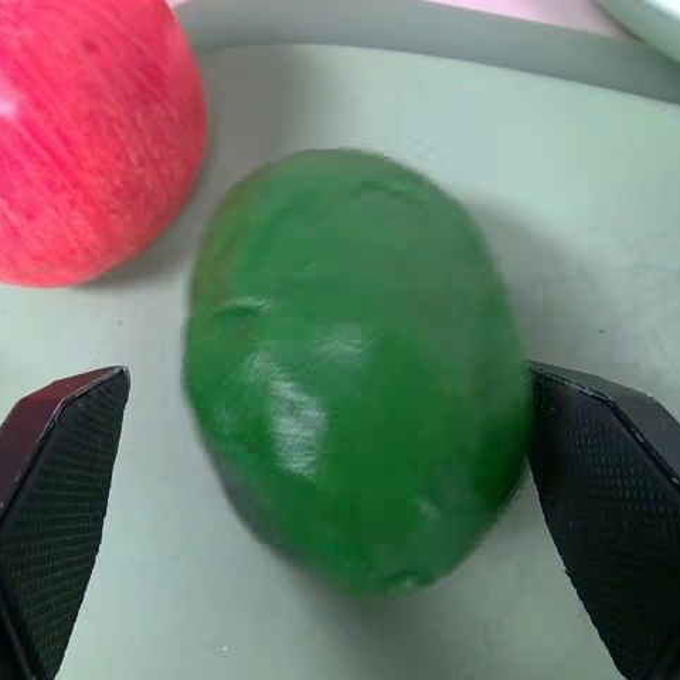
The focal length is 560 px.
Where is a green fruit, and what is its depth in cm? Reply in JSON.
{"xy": [357, 378], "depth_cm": 7.2}
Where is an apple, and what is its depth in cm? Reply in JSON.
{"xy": [26, 133], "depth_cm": 9.6}
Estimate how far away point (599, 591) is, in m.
0.074
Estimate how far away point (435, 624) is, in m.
0.098
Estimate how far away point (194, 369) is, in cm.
8.5
